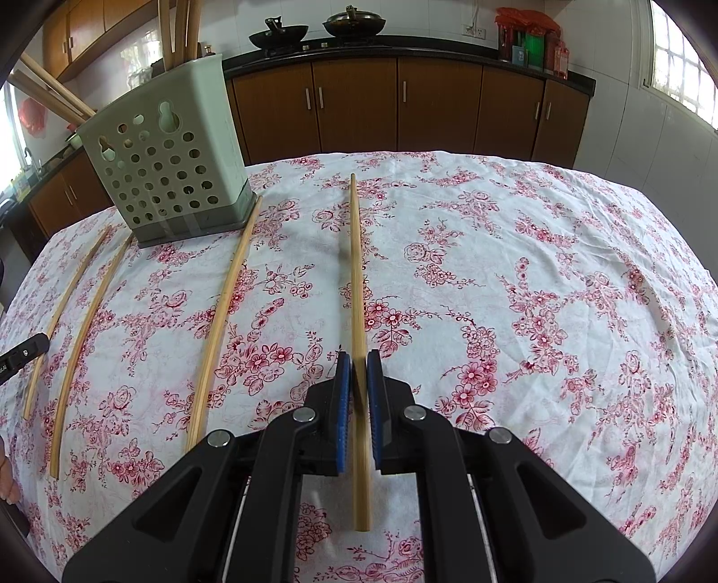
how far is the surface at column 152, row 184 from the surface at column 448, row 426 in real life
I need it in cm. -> roughly 24.7 centimetres
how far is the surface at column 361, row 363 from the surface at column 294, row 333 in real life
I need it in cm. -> roughly 4.1 centimetres
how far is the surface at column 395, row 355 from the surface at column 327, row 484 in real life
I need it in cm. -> roughly 6.9 centimetres
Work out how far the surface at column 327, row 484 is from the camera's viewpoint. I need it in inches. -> roughly 3.7 inches
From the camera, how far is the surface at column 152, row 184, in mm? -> roughly 165 millimetres
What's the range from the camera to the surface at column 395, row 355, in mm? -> roughly 133 millimetres
